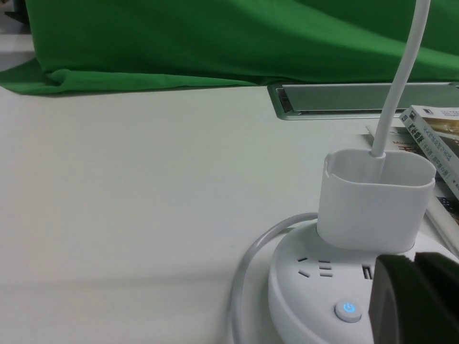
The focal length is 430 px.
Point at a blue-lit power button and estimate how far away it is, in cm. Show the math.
Location: (347, 309)
Endpoints: (334, 310), (360, 310)
Apparent span = 360 - 334 = 26 px
Real span ≈ 1.5 cm
Distance from the camera = focal length · real span / apparent span = 430 · 1.5 / 26 = 24.8 cm
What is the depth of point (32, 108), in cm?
55.8
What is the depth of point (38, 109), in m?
0.559
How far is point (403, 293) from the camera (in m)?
0.096
